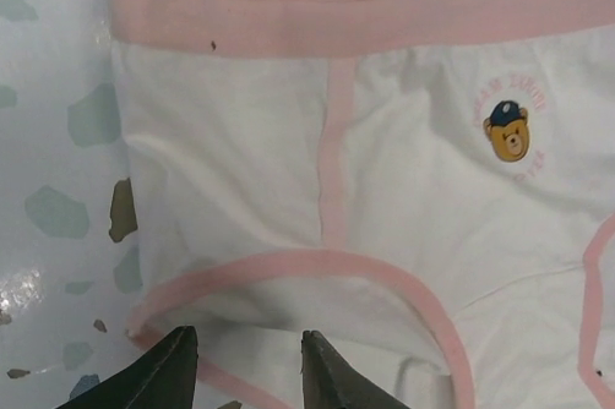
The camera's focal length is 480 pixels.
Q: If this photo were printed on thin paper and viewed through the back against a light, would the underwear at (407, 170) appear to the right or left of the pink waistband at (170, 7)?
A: left
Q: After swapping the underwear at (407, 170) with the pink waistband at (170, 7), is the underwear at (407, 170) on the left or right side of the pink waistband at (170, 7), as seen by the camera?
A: left
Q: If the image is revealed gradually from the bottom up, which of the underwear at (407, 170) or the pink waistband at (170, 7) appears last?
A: the pink waistband
